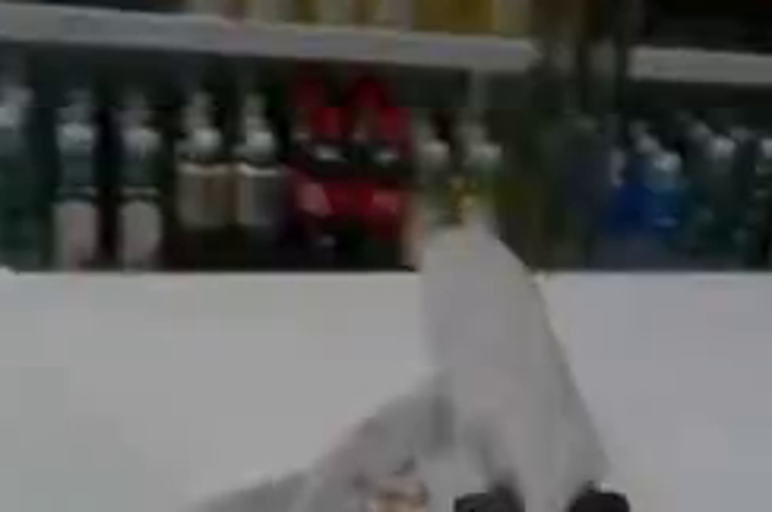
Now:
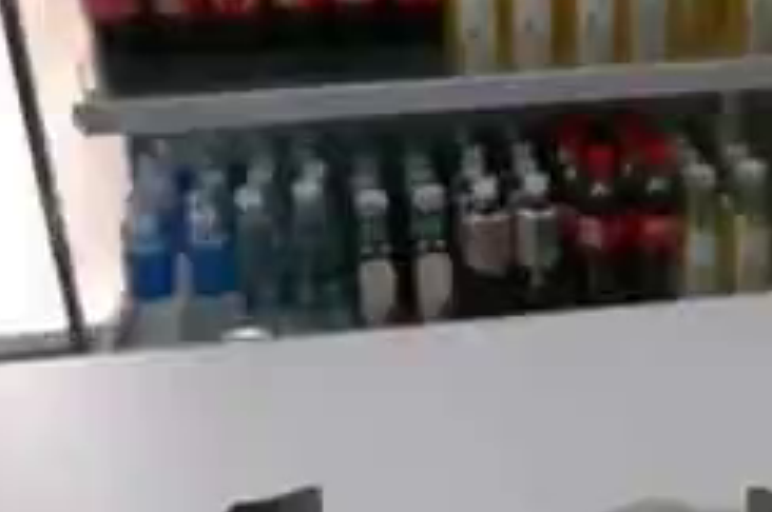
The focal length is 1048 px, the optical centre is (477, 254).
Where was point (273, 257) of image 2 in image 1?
out of view
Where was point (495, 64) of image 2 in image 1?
[226, 8]
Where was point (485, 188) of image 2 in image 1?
[206, 138]
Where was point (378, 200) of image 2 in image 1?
[84, 137]
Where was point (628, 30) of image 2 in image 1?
out of view
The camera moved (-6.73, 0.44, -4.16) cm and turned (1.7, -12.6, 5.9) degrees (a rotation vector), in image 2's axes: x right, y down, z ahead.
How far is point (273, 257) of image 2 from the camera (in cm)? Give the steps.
Same point in image 1: out of view, so can't triangulate
Depth by eye ≈ 133.7 cm
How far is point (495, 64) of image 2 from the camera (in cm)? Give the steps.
Same point in image 1: (226, 8)
Lens distortion: small
Corrected for the turn = (226, 8) rotated by (-1.7, 12.6, -5.9) degrees = (440, 62)
Parallax in x = 440 - 495 = -55 px
Pixels from centre = 440 - 477 = -37 px
Depth = (focal length * move right - pixels from centre * move ahead) / parallax = (1048 * (-6.73) - (-37) * (-4.16)) / (-55) = (-7053.04 - 153.92) / (-55) = -7206.96 / (-55) = 131.0 cm
